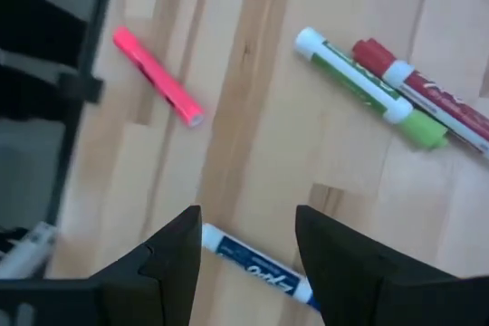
Prompt: In the gripper frame, what is the left/right and up/down move toward the blue-capped marker at <220, 243>? Use cm. Roughly is fine.
Response: left: 1 centimeter, down: 8 centimeters

Prompt: In the gripper frame, what is the left/right and up/down move toward the pink marker at <184, 104>? Use cm. Roughly is fine.
Response: left: 4 centimeters, up: 2 centimeters

Prompt: How far forward until the jaws are level with the pink marker at <184, 104>? Use cm. Roughly is fine.
Response: around 15 centimeters

Prompt: How much reach is still needed along the approach axis to get level with the blue-capped marker at <220, 243>? Use cm. Roughly is fine.
Response: around 9 centimeters

